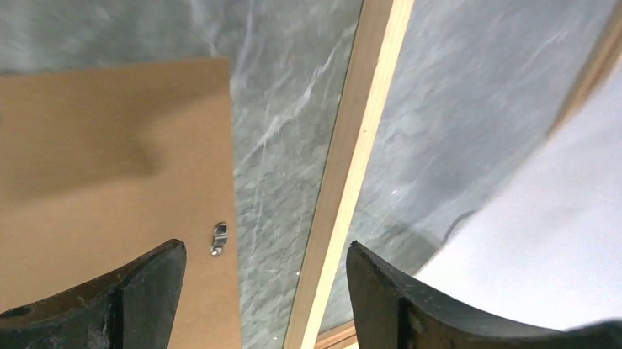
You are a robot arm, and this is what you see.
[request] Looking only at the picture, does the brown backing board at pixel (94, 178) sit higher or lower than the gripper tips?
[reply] higher
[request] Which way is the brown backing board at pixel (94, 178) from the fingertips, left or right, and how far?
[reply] 7.5 cm to the left
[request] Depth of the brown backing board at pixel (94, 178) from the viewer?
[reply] 15.9 cm
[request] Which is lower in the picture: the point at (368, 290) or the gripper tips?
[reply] the point at (368, 290)
